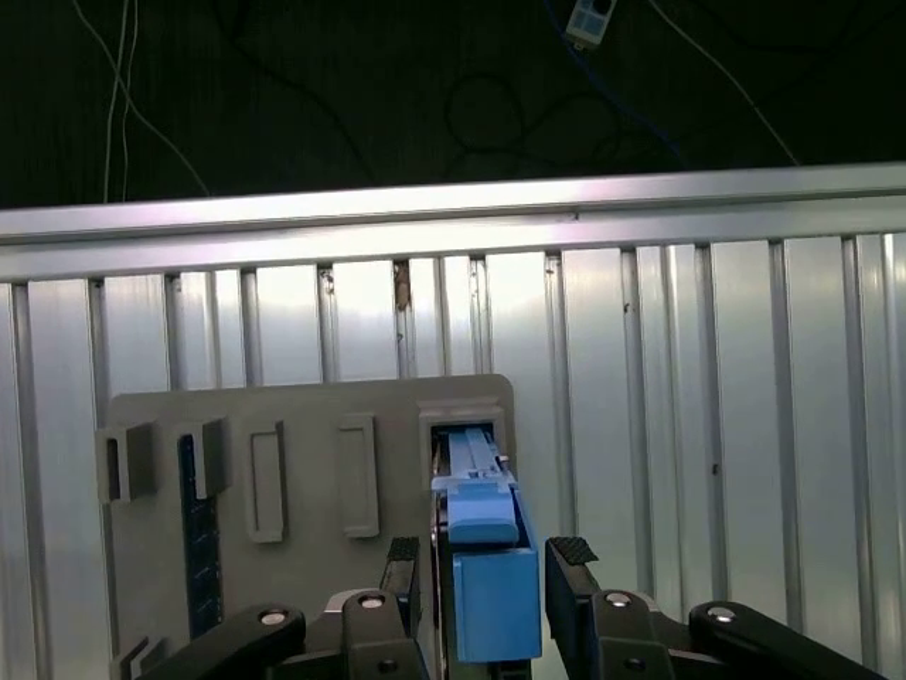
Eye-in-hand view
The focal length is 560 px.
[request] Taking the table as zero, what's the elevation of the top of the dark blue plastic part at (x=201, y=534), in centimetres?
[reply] 3.2
